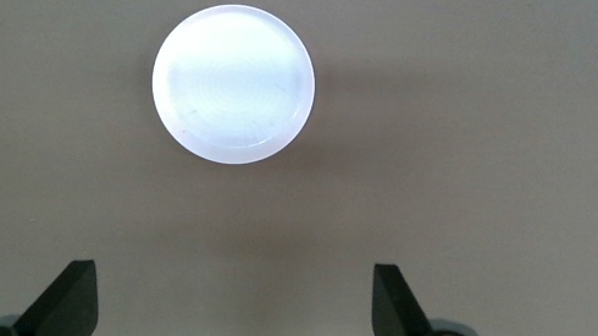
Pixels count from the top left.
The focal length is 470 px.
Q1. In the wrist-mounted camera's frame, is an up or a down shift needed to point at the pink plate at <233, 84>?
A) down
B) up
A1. B) up

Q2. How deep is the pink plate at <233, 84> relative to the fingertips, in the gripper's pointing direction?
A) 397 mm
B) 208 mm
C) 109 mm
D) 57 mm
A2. A) 397 mm

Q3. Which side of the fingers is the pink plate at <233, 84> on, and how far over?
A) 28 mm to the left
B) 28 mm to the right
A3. A) 28 mm to the left

